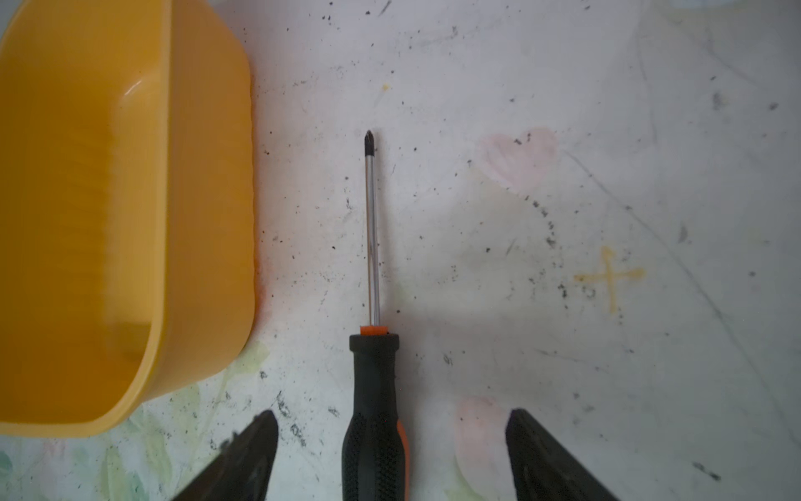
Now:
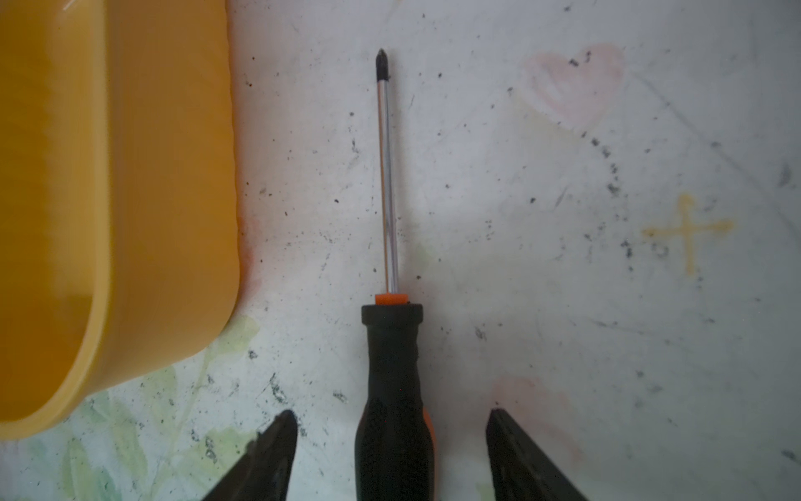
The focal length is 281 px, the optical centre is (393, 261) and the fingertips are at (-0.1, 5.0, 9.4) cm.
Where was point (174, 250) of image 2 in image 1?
[208, 290]
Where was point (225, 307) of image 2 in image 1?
[243, 334]
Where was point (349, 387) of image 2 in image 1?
[341, 403]
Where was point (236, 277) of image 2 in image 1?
[252, 308]
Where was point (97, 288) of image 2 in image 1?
[155, 317]
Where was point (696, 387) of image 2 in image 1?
[621, 407]
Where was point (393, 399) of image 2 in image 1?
[372, 413]
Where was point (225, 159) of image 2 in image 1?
[247, 214]
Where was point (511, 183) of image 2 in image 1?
[471, 236]
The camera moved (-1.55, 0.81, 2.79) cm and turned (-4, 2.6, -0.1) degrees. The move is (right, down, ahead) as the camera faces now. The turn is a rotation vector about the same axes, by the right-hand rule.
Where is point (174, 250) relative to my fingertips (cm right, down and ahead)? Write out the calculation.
In image 1: (208, 290)
Lens distortion: small, but non-square pixels can throw off triangulation
Estimated depth ~ 10.1 cm
Right of the camera = (x - centre x) * depth / focal length = (174 - 393) * 10.1 / 281 = -7.9 cm
Down from the camera = (y - centre y) * depth / focal length = (250 - 261) * 10.1 / 281 = -0.4 cm
From the fingertips = (right, down, depth) - fingertips = (-7.9, -0.4, 10.1) - (-0.1, 5.0, 9.4) = (-7.8, -5.4, 0.7) cm
Between the fingers? no
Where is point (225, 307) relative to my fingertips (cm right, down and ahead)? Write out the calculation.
In image 1: (243, 334)
Lens distortion: small
Without the rotation = (243, 334) rotated by (4, -2.6, 0.1) degrees = (229, 315)
Parallax in y = 315 - 307 = 8 px, too small to triangulate
Estimated depth ~ 13.0 cm
Right of the camera = (x - centre x) * depth / focal length = (225 - 393) * 13.0 / 281 = -7.8 cm
Down from the camera = (y - centre y) * depth / focal length = (307 - 261) * 13.0 / 281 = 2.1 cm
From the fingertips = (right, down, depth) - fingertips = (-7.8, 2.1, 13.0) - (-0.1, 5.0, 9.4) = (-7.7, -2.9, 3.6) cm
Between the fingers? no
